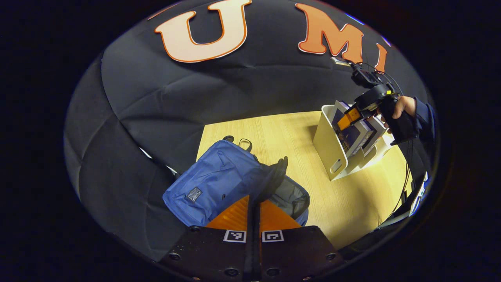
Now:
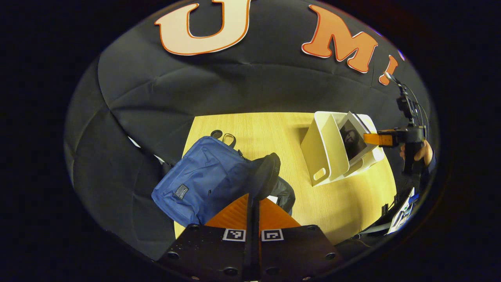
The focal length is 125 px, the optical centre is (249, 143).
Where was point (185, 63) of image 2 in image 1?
[191, 70]
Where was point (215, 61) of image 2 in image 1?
[220, 67]
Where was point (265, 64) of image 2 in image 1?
[267, 66]
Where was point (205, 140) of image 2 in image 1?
[221, 143]
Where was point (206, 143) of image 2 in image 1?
[221, 147]
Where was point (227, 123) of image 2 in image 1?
[237, 129]
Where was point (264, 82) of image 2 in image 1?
[269, 83]
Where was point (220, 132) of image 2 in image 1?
[231, 138]
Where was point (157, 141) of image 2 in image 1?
[168, 151]
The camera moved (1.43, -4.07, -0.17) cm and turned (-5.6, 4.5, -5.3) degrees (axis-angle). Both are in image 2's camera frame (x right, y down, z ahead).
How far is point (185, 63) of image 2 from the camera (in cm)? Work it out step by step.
Match in image 1: (191, 70)
Lens distortion: too large to triangulate
Depth ≈ 31.6 cm
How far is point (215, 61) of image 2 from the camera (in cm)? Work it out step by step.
Match in image 1: (220, 67)
Lens distortion: too large to triangulate
Depth ≈ 32.9 cm
